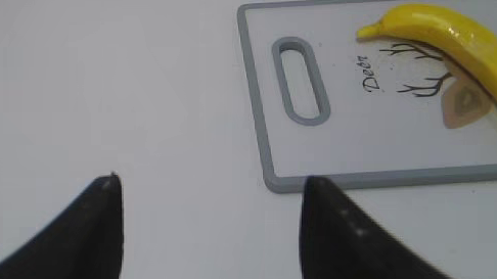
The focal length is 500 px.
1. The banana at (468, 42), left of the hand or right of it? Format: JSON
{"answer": "right"}
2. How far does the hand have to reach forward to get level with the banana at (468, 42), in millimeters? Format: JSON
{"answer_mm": 339}
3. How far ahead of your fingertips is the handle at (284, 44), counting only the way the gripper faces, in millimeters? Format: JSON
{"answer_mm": 383}
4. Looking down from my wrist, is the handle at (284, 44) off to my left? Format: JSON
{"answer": false}
